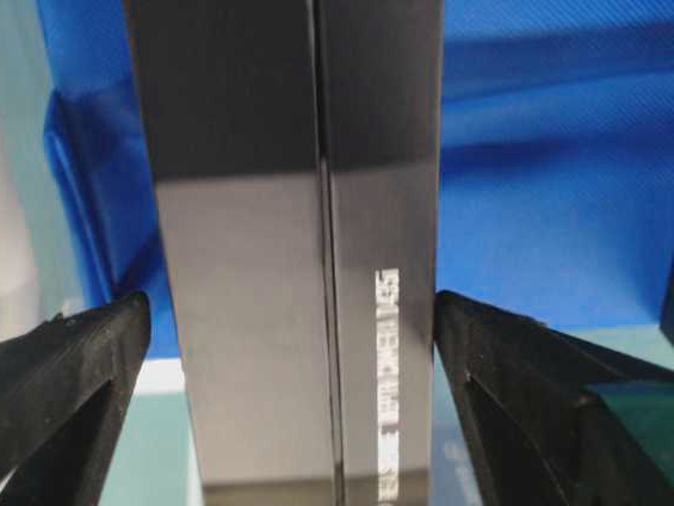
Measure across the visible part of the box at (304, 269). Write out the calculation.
Actual size ≈ 5.1 cm
Edges: (169, 269), (434, 269)
Size in the image = 434 − 169 = 265 px
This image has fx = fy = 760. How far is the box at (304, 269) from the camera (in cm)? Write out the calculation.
Depth = focal length × actual size / size in the image = 760 × 5.1 / 265 = 14.6 cm
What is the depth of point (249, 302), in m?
0.149
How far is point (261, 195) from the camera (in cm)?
13.8
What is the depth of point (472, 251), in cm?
24.9
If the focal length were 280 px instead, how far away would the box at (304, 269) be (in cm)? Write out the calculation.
Depth = focal length × actual size / size in the image = 280 × 5.1 / 265 = 5.4 cm
